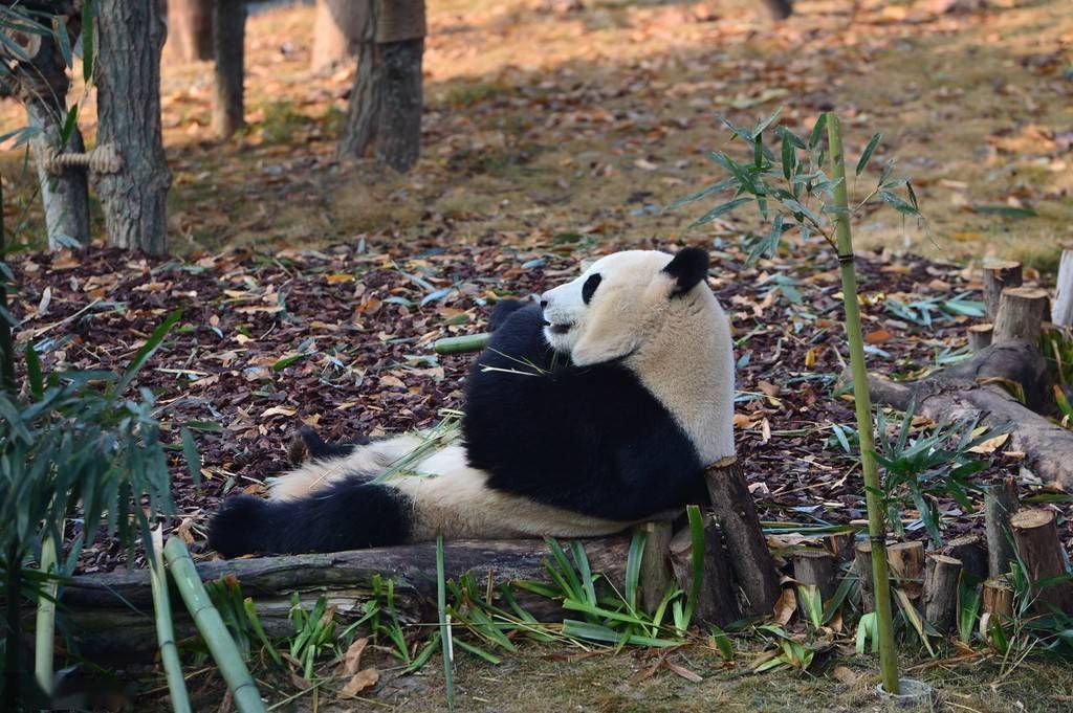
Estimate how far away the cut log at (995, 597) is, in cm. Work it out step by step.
Edge pixels: (999, 579), (999, 620)
True size ≈ 11.0 cm
Size in pixels = 620 - 579 = 41 px
Focal length ≈ 2130 px
Distance = focal length * true size / size in pixels = 2130 * 11.0 / 41 = 571.5 cm
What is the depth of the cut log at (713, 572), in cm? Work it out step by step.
Edge pixels: (687, 525), (715, 625)
True size ≈ 29.0 cm
Size in pixels = sqrt((715 - 687)^2 + (625 - 525)^2) = 104 px
Distance = focal length * true size / size in pixels = 2130 * 29.0 / 104 = 593.9 cm
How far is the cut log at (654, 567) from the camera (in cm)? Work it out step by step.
Edge pixels: (656, 521), (656, 611)
True size ≈ 25.3 cm
Size in pixels = 611 - 521 = 90 px
Distance = focal length * true size / size in pixels = 2130 * 25.3 / 90 = 598.8 cm
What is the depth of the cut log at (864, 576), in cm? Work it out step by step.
Edge pixels: (861, 541), (867, 611)
True size ≈ 19.1 cm
Size in pixels = sqrt((867 - 861)^2 + (611 - 541)^2) = 70 px
Distance = focal length * true size / size in pixels = 2130 * 19.1 / 70 = 581.2 cm
